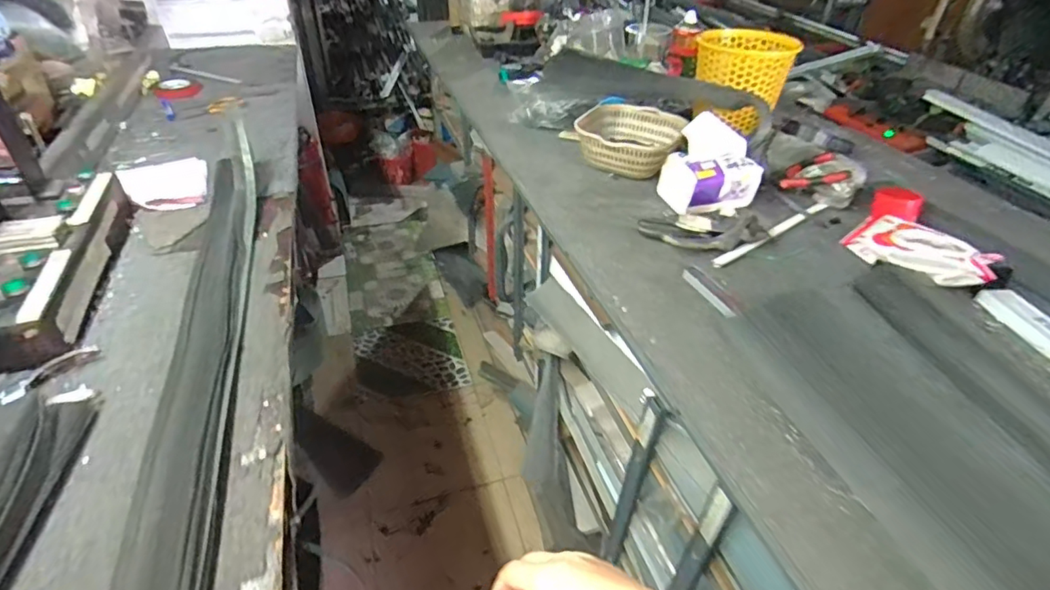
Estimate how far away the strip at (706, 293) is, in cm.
73.3
